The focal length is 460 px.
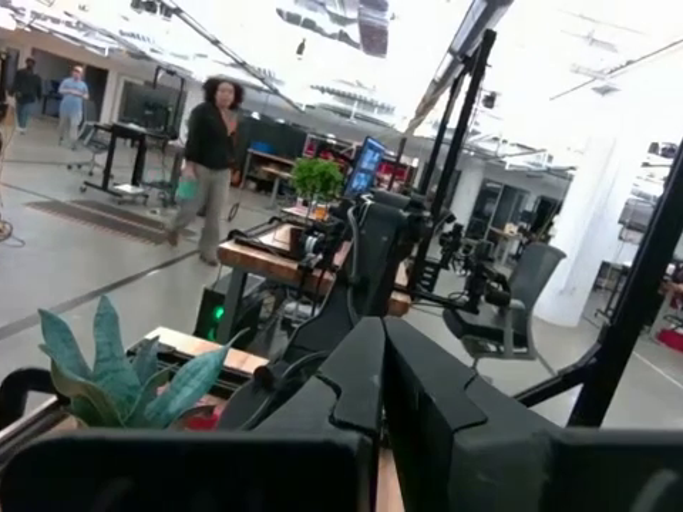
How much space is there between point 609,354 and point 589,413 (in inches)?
3.94

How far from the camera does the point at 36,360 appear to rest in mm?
2275

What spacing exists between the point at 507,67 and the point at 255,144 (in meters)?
2.998

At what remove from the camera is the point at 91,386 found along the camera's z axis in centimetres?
37.5

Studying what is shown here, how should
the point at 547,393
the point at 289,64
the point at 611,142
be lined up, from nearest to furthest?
1. the point at 547,393
2. the point at 611,142
3. the point at 289,64

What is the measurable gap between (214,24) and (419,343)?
6034 millimetres

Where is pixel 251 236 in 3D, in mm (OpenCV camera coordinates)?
(-406, -86, 2086)

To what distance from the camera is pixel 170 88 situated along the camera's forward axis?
17.912 feet

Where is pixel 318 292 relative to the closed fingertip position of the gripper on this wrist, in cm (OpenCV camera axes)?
(-10.4, 12.4, 172.5)

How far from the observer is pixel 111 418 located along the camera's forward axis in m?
0.391

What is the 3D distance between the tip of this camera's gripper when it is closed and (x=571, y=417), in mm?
747

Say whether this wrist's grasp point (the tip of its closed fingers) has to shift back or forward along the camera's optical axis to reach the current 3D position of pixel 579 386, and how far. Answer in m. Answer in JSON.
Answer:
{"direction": "forward", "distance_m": 0.629}

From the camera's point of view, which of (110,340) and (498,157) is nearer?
(110,340)

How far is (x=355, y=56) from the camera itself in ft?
16.951

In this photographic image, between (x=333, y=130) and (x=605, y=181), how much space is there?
9.887 ft

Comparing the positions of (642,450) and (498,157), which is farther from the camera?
(498,157)

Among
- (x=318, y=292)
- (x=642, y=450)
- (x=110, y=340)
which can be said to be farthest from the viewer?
(x=318, y=292)

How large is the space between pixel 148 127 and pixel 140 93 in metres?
0.401

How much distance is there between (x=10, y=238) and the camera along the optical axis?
3821 millimetres

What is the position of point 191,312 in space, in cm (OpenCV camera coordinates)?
(-109.2, 41.0, 336.5)

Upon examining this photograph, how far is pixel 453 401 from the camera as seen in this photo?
0.215 feet

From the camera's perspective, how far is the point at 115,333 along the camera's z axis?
467mm

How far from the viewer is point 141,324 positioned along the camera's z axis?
2.944 meters

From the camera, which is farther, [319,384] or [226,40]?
[226,40]

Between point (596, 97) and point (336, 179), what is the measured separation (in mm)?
4141

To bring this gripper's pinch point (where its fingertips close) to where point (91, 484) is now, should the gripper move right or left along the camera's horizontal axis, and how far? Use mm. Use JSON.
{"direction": "left", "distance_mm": 31}

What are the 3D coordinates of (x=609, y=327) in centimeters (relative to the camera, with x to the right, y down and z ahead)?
(40.5, 10.8, 68.4)
